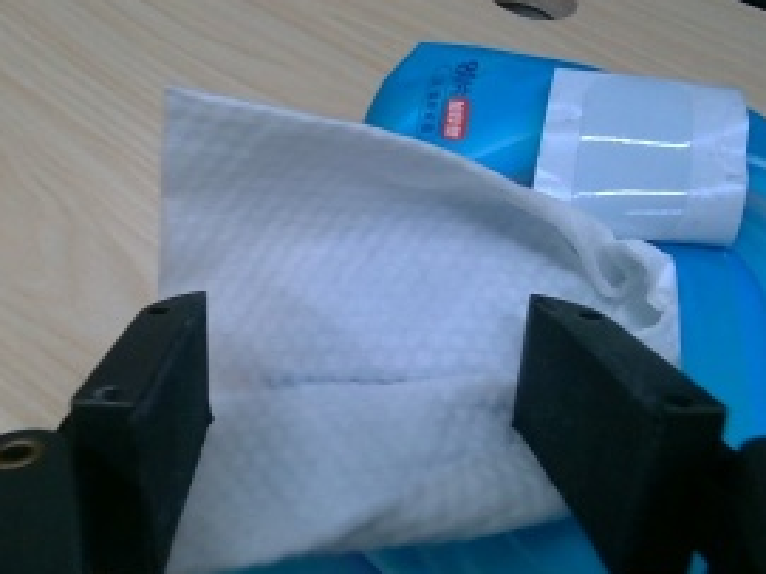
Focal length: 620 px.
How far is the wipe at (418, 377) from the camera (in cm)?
9.3
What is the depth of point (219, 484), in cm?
8.6
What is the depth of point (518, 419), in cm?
9.4
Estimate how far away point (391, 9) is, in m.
0.301
